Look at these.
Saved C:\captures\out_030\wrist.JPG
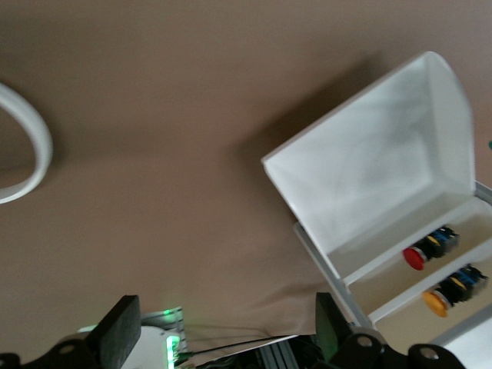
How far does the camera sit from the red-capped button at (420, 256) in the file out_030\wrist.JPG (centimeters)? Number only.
44
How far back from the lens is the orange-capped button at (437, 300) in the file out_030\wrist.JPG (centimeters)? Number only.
39
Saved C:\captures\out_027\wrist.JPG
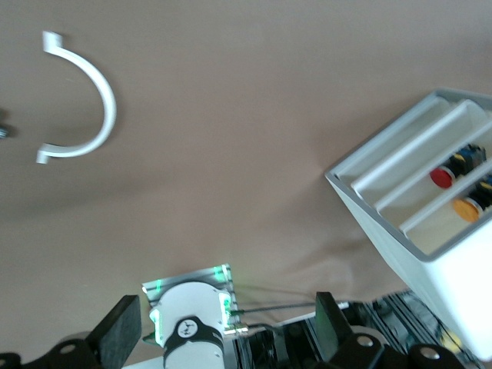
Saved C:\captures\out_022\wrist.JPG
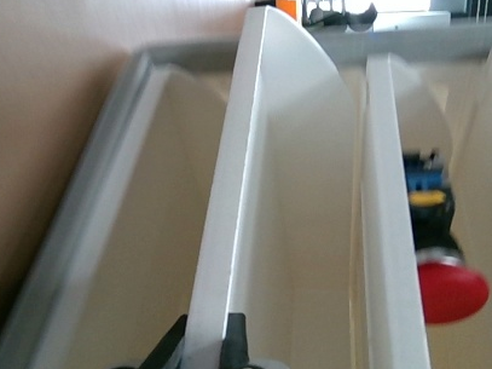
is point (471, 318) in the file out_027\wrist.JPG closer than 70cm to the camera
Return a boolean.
true
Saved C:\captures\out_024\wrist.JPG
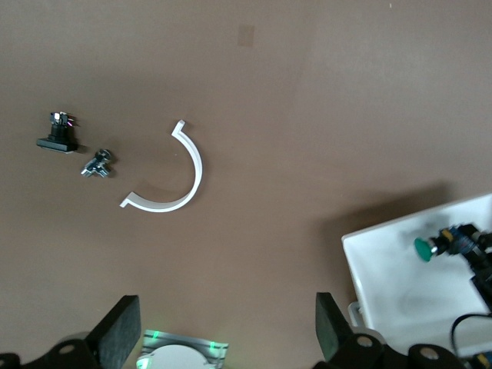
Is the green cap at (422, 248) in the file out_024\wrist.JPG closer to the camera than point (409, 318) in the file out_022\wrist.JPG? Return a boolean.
false
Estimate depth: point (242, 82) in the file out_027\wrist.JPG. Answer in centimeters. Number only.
50
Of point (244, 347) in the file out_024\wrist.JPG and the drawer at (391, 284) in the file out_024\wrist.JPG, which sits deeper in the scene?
point (244, 347) in the file out_024\wrist.JPG
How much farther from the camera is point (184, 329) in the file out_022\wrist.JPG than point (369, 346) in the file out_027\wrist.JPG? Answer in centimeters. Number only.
5
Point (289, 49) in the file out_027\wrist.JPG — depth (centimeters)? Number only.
49
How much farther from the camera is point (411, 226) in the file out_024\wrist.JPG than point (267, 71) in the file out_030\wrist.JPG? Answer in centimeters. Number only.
9
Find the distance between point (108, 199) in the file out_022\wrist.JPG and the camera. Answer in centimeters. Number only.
23
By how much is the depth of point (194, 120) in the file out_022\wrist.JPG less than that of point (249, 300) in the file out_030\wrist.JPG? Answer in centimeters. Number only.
39
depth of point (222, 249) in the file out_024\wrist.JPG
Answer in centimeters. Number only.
59
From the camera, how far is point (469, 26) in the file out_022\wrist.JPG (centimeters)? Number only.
26
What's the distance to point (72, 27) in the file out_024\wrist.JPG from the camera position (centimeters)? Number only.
45
